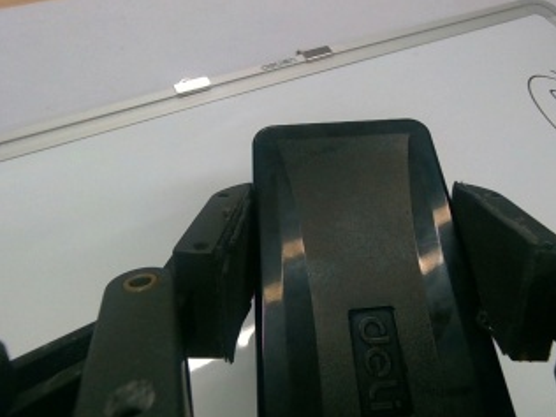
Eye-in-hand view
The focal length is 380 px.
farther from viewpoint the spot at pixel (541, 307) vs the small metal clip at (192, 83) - The small metal clip at (192, 83).
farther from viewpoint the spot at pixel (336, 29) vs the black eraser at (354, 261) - The spot at pixel (336, 29).
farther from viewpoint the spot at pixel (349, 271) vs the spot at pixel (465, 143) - The spot at pixel (465, 143).
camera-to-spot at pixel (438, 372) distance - 0.068 m.
